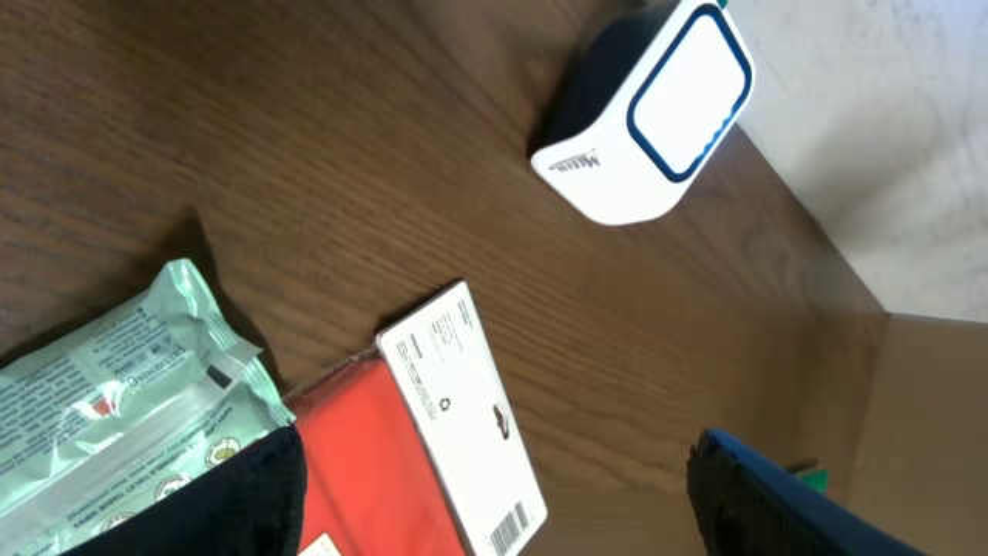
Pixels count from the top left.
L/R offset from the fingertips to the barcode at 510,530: Right by 8 mm.
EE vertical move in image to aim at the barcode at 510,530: Down.
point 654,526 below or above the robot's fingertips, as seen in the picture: Below.
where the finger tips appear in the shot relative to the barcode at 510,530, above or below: Above.
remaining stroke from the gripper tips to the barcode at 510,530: 148 mm.
